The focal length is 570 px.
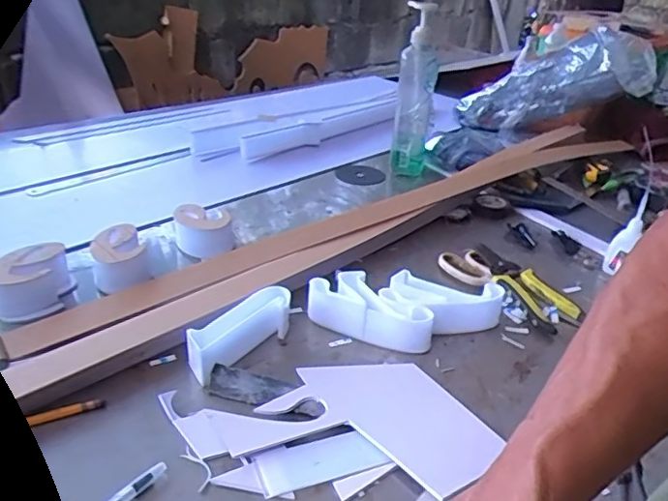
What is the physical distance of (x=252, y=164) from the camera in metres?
1.035

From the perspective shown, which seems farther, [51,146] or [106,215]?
[51,146]

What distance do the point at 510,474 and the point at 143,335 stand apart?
377mm

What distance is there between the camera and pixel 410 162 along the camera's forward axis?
1.023 meters

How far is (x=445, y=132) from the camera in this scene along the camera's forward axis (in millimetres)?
1311

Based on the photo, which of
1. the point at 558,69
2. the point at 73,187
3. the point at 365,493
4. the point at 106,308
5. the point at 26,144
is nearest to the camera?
the point at 365,493

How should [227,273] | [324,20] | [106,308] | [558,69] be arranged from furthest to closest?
[324,20] > [558,69] > [227,273] > [106,308]

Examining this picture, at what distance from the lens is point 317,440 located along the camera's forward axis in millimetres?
471

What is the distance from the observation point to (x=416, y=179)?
104.8 cm

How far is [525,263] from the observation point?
77.6cm

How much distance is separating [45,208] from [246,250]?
0.397 metres

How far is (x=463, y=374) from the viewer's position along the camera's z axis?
56.7 cm

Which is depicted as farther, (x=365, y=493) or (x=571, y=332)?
(x=571, y=332)

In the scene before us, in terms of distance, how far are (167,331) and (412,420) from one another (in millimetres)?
246

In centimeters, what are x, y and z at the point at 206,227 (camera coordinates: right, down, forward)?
(-16.0, -2.9, 71.6)

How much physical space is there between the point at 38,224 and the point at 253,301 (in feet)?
1.630

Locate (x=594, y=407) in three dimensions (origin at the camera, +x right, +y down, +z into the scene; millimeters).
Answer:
(128, 77, 280)

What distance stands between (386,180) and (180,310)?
541mm

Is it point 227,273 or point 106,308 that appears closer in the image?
point 106,308

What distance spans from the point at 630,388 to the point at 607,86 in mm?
1058

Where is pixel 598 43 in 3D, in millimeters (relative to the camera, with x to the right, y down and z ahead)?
(529, -415, 1138)

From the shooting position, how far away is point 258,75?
225.8 cm

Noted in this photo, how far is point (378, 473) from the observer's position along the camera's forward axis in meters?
0.449
